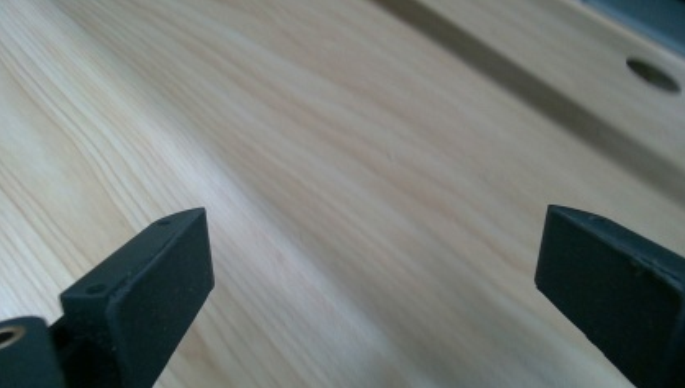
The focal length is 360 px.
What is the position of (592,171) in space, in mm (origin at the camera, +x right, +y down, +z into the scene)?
(125, -11, 177)

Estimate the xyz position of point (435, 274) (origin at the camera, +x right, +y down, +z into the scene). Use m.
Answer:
(0.031, 0.027, 0.118)

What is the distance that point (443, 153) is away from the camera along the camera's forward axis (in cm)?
15.4

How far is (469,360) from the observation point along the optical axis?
0.343ft

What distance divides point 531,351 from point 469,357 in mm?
23

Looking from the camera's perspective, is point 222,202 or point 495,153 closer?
point 222,202

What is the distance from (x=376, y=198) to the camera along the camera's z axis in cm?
13.0

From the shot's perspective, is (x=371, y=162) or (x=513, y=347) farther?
(x=371, y=162)

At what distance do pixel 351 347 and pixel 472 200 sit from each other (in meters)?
0.08

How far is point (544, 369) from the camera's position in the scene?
4.31 inches

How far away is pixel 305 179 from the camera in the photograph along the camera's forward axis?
126 mm

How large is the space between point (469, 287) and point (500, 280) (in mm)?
14

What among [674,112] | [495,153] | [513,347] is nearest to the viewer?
[513,347]

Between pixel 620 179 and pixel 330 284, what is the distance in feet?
0.54

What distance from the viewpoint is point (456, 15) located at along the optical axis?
242 mm

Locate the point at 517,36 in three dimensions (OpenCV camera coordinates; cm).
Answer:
(12.1, -11.0, 24.7)

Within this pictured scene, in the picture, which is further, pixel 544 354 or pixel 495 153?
pixel 495 153

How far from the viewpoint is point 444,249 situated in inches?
4.92

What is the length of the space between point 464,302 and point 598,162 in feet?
0.41

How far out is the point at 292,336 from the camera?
0.10 meters

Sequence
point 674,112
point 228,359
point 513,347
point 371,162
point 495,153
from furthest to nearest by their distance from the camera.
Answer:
point 674,112 → point 495,153 → point 371,162 → point 513,347 → point 228,359

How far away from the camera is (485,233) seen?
13.4cm

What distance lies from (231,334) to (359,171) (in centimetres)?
7.2
